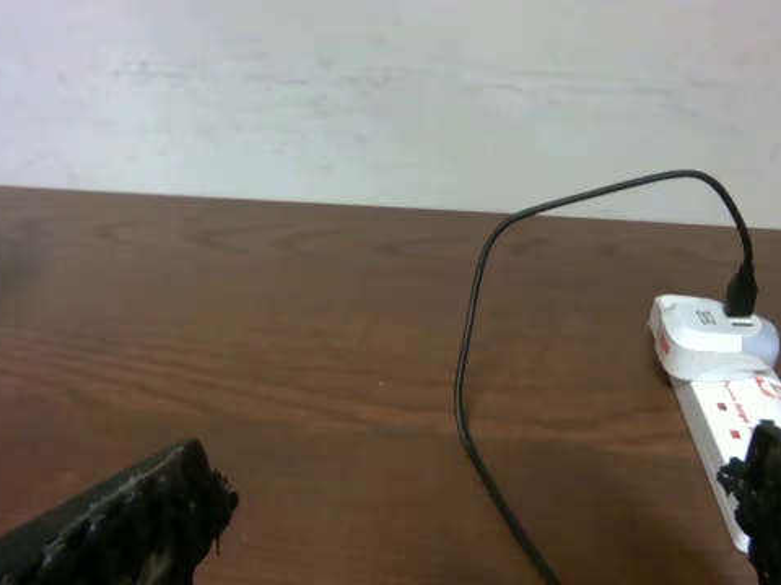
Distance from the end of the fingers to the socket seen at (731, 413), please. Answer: 26.6 cm
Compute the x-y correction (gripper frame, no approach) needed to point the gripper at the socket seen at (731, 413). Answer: right by 15.4 cm, then down by 12.2 cm
